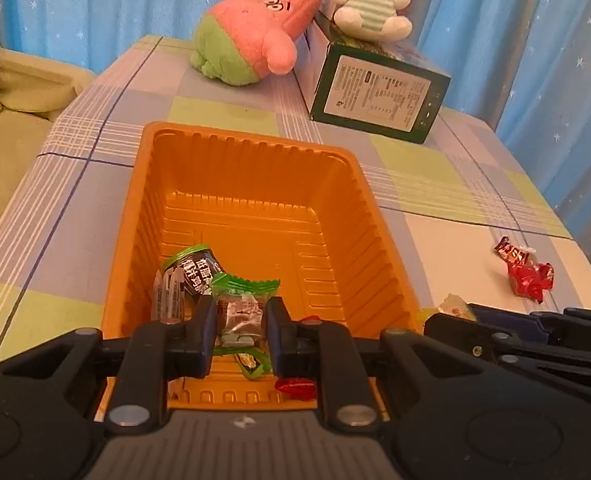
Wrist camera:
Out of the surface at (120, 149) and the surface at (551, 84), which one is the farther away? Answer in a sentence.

Of the surface at (120, 149) and the surface at (551, 84), the one farther from the camera is the surface at (551, 84).

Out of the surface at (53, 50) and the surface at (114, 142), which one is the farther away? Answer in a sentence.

Of the surface at (53, 50) and the surface at (114, 142), the one farther from the camera is the surface at (53, 50).

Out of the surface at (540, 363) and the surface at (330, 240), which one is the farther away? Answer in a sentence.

Of the surface at (540, 363) and the surface at (330, 240), the one farther from the camera is the surface at (330, 240).

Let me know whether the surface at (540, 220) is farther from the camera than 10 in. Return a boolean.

true

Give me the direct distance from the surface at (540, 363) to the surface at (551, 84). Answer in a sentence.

The real-world distance between the surface at (540, 363) and the surface at (551, 84) is approximately 38.3 in.

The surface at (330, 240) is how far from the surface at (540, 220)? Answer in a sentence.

The surface at (540, 220) and the surface at (330, 240) are 17.0 in apart.

